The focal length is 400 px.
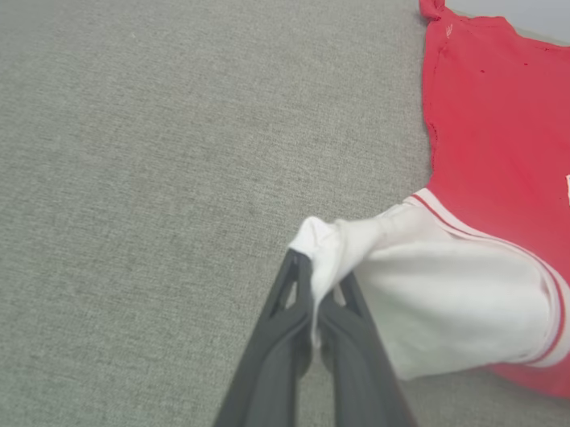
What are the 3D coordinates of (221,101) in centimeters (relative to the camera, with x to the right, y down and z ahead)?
(-3.9, -7.1, 25.8)

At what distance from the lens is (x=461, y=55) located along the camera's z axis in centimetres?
32.4

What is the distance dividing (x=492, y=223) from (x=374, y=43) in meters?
0.196

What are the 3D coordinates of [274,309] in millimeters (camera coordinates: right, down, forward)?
(-2, 20, 82)

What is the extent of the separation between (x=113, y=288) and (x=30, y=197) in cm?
6.8

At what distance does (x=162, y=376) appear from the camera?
0.165m

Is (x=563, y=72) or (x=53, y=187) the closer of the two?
(x=53, y=187)

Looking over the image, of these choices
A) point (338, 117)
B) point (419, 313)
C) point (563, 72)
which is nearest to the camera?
point (419, 313)

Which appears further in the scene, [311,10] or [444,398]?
[311,10]

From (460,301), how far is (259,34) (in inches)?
10.94

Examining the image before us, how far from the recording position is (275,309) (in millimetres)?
82

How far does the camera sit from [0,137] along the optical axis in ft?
0.753

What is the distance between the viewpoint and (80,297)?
182 millimetres

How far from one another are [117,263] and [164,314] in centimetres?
3.4

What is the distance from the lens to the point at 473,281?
0.111 metres

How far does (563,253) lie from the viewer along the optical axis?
202mm

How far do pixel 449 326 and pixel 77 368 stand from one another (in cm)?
14.6

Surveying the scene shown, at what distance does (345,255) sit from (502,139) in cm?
22.7

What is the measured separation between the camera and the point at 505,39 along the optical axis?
358mm

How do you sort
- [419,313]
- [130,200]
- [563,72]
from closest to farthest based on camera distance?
[419,313]
[130,200]
[563,72]

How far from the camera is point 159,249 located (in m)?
0.196

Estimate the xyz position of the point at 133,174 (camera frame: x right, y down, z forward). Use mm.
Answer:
(-79, -20, 219)

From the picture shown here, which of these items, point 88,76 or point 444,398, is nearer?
point 444,398
